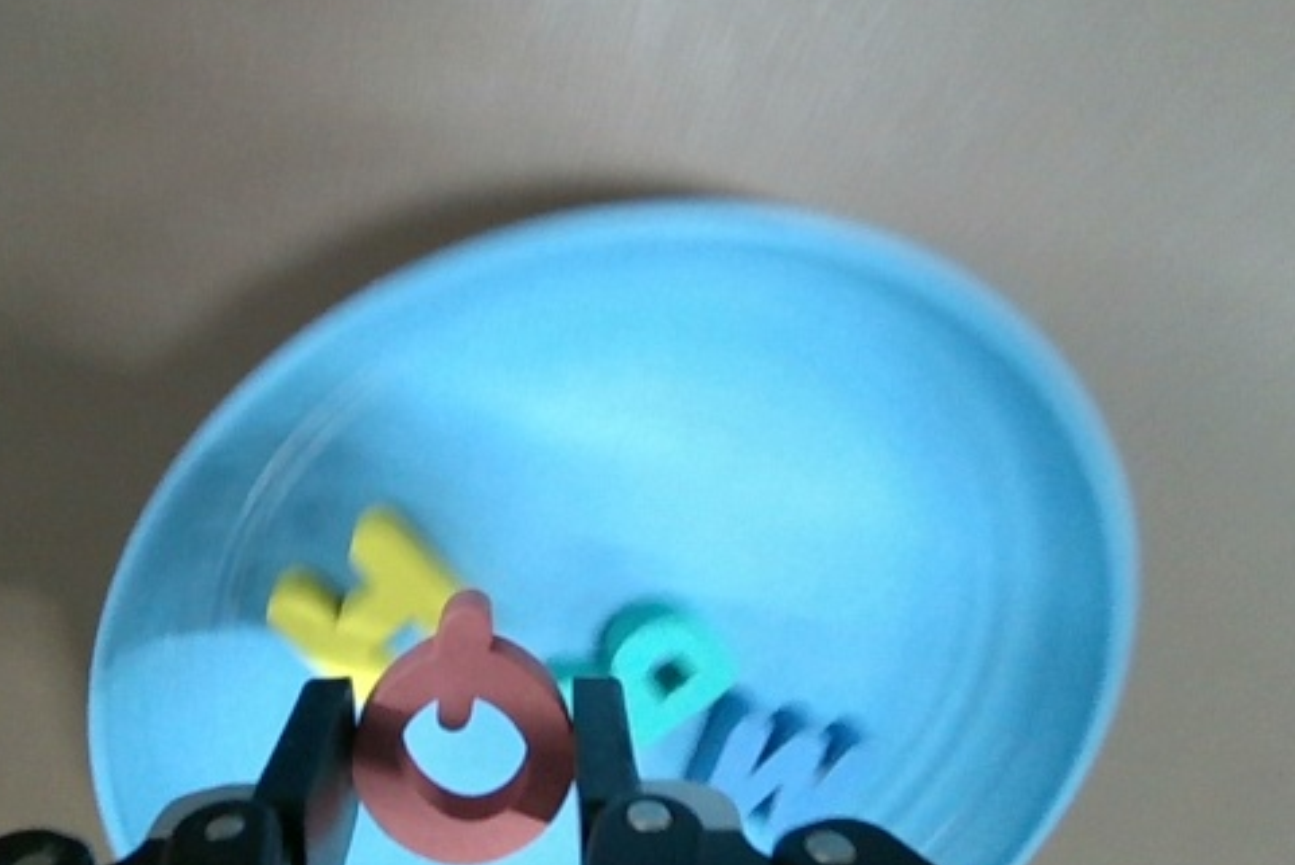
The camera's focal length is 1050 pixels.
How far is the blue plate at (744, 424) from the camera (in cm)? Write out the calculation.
True size ≈ 18.1 cm
Edge pixels: (145, 512), (1132, 561)
Apparent size = √((1132 − 145)² + (561 − 512)²) = 988 px
Distance from the camera = focal length × true size ÷ apparent size = 1050 × 18.1 ÷ 988 = 19.2 cm
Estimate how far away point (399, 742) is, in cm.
14.7
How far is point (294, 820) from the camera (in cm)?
12.2
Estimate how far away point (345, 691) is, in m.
0.154
